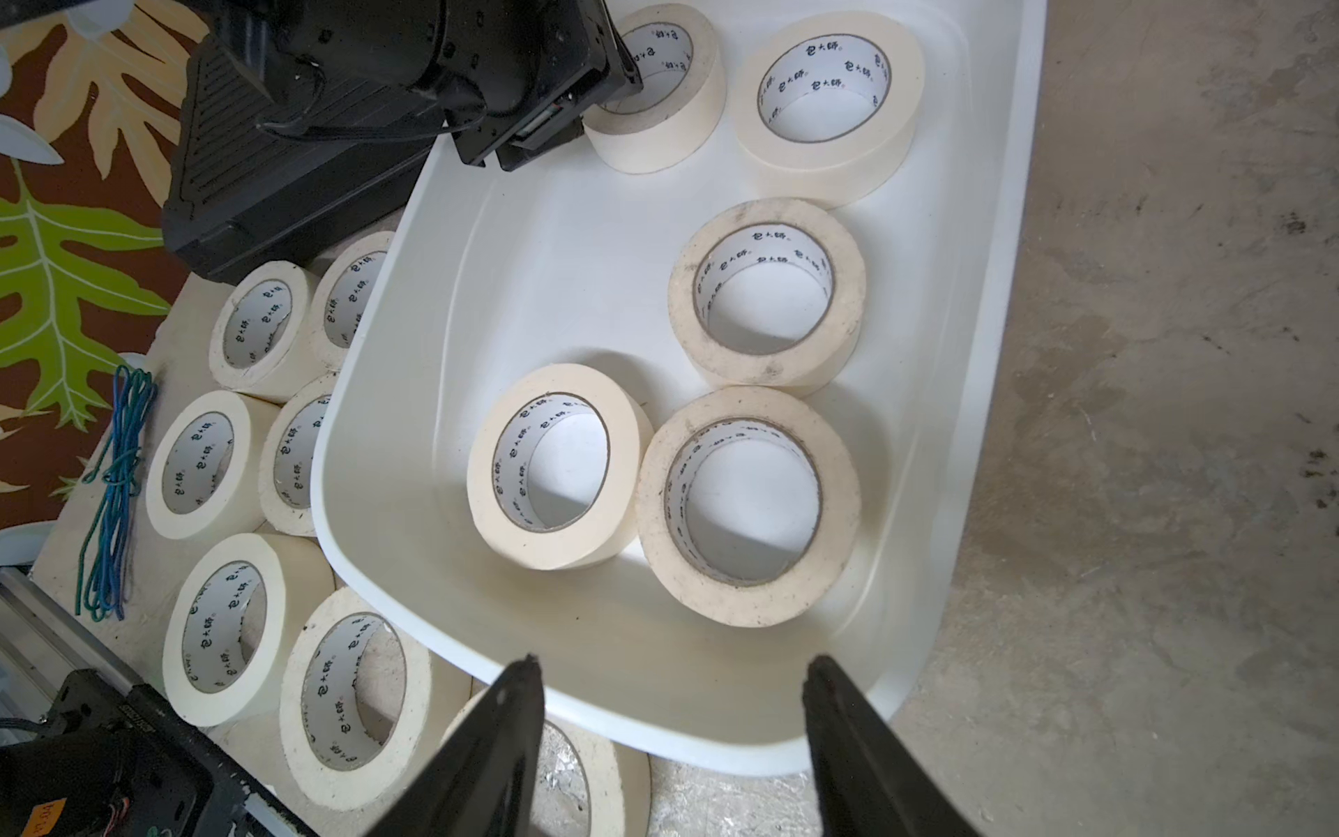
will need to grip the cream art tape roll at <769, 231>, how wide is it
11.1 cm

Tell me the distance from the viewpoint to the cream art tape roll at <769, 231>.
28.7 cm

